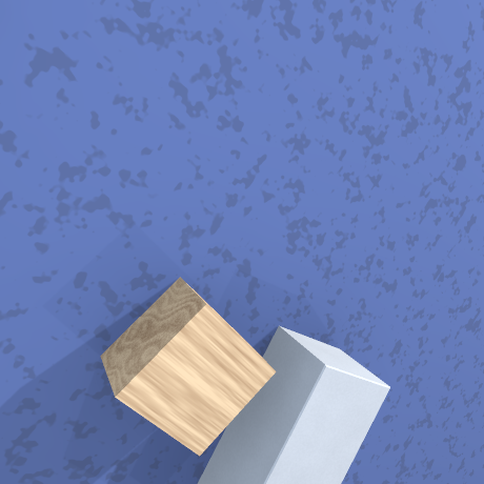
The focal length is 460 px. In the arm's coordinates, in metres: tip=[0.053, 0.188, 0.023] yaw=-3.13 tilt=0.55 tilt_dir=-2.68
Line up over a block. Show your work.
Block: pixel (184, 368)
Spot straight below the gripper: (164, 251)
Gap right in the image ≈ -0.003 m
Gap up in the image ≈ -0.027 m
Image right, in the arm's axes = (cos(yaw), sin(yaw)) = (cos(-3.13), sin(-3.13)) = (-1.000, -0.012)
Image up, in the arm's axes = (-sin(yaw), cos(yaw)) = (0.012, -1.000)
Move = gap right × image right + gap up × image up = -0.003 × (-1.000, -0.012) + (-0.027) × (0.012, -1.000) = (0.003, 0.027) m
New position = tip + move = (0.053, 0.188) + (0.003, 0.027) = (0.056, 0.215) m
Distance to move = √(0.003² + 0.027²) = 0.027 m
Lined up before moving (within 0.02 m)? 0.027 ≥ 0.02, so no
